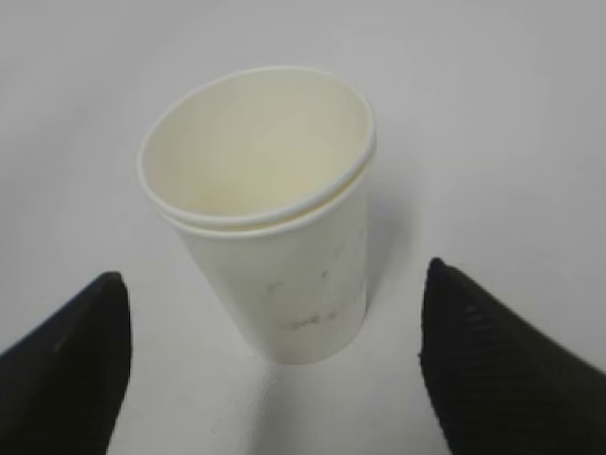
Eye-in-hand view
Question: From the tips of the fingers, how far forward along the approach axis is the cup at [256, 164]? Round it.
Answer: Looks like 8 centimetres.

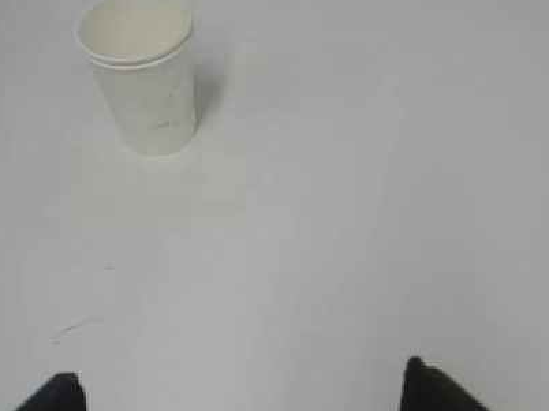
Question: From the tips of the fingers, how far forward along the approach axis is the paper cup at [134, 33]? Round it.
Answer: Looks like 37 centimetres.

